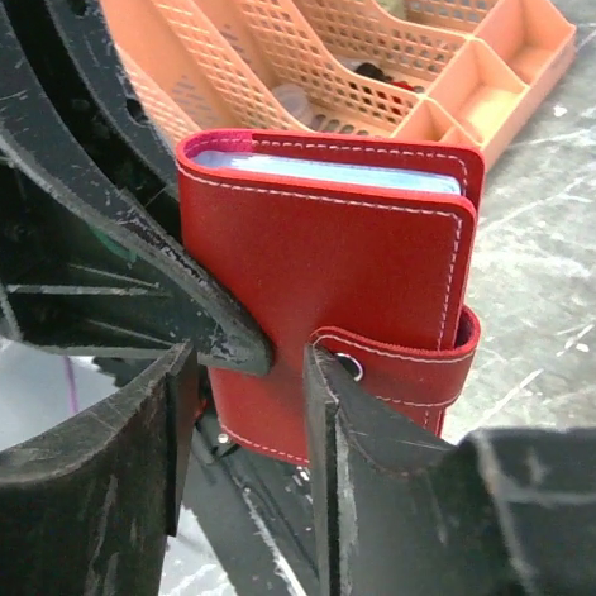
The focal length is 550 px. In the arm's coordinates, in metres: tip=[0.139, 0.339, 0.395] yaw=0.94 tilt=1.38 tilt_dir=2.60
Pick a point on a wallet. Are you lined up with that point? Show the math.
Wallet: at (338, 257)
Going straight down, the gripper lands at: (263, 368)
Gap right in the image ~ 0.032 m
Gap up in the image ~ 0.014 m
Image right, in the arm's axes = (cos(yaw), sin(yaw)) = (cos(0.94), sin(0.94)) = (0.590, 0.808)
Image up, in the arm's axes = (-sin(yaw), cos(yaw)) = (-0.808, 0.590)
Move = gap right * image right + gap up * image up = 0.032 * (0.590, 0.808) + 0.014 * (-0.808, 0.590) = (0.008, 0.034) m
Target = tip + move = (0.139, 0.339) + (0.008, 0.034) = (0.147, 0.373) m
Length of the move = sqrt(0.008**2 + 0.034**2) = 0.035 m
Lined up (within 0.02 m)? 0.035 >= 0.02, so no
